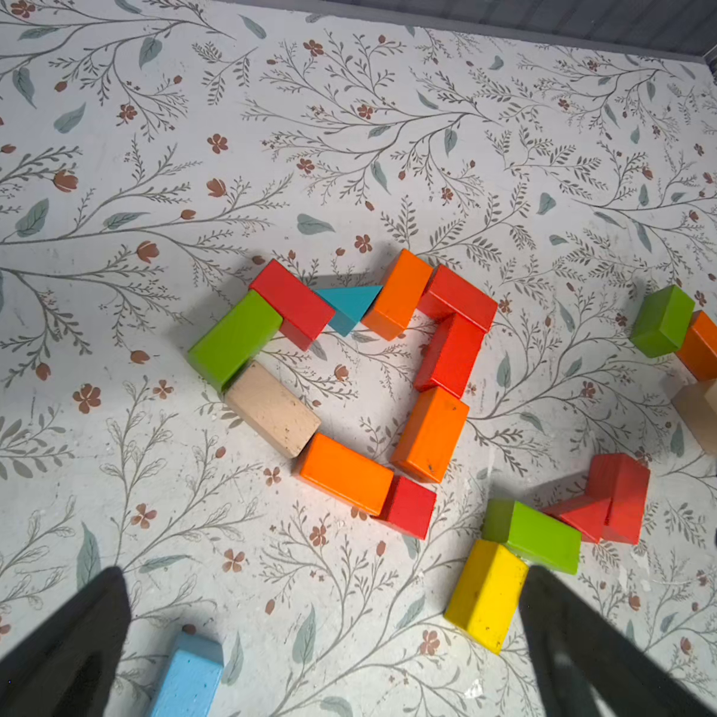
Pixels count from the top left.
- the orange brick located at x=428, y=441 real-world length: 2.5 inches
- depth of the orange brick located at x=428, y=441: 11.2 inches
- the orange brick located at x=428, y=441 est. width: 1.5 inches
